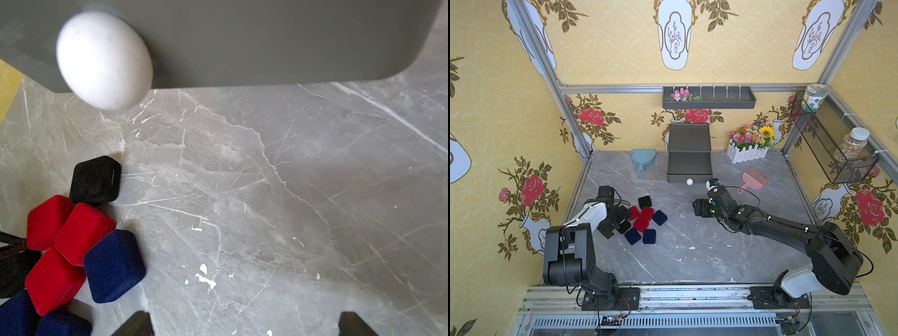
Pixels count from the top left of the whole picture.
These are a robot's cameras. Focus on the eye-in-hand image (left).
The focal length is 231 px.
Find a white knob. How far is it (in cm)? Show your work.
Position in the image: (104, 58)
Endpoints: (74, 93), (133, 29)
Size in the image = √((133 − 74)² + (93 − 29)²) = 87 px
True size ≈ 2.7 cm
Distance = focal length × true size / size in the image = 231 × 2.7 / 87 = 7.2 cm
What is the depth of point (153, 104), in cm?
32.9
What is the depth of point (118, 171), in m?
0.30
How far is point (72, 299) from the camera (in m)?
0.27
